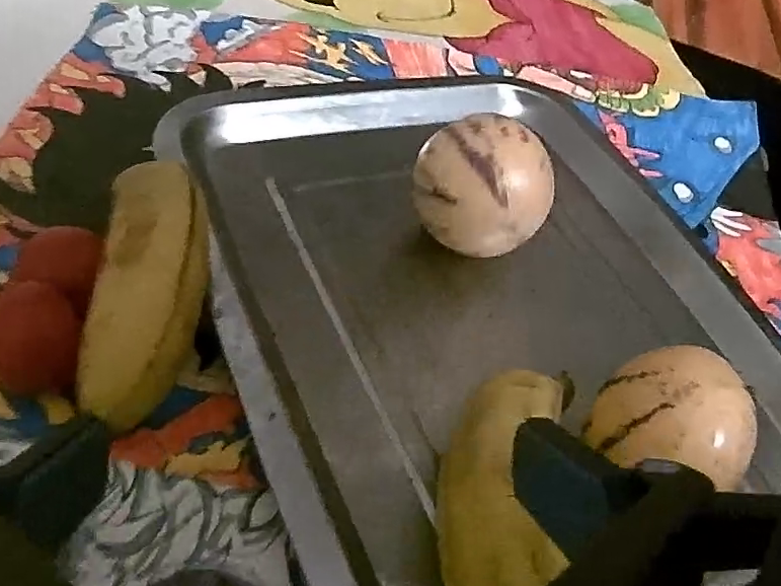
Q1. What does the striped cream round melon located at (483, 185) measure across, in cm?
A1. ~5.1 cm

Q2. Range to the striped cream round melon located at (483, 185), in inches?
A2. ~9.8 in

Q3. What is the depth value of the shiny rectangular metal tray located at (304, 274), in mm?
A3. ~264 mm

